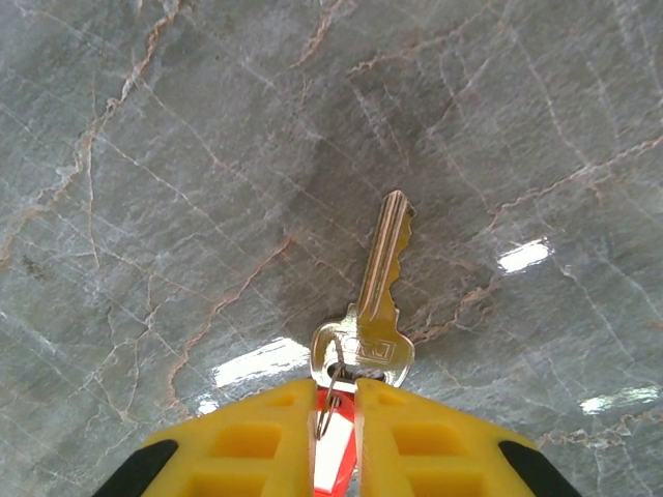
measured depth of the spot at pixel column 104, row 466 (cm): 12.9
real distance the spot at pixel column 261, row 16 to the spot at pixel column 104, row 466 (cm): 14.0
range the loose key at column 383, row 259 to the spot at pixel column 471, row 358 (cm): 3.5
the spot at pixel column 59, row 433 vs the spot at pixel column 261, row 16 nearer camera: spot at pixel column 261, row 16
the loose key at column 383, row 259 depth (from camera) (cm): 9.1
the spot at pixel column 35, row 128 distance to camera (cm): 9.2
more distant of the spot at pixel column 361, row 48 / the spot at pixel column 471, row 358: spot at pixel column 471, row 358
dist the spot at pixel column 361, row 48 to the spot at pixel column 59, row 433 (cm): 14.2
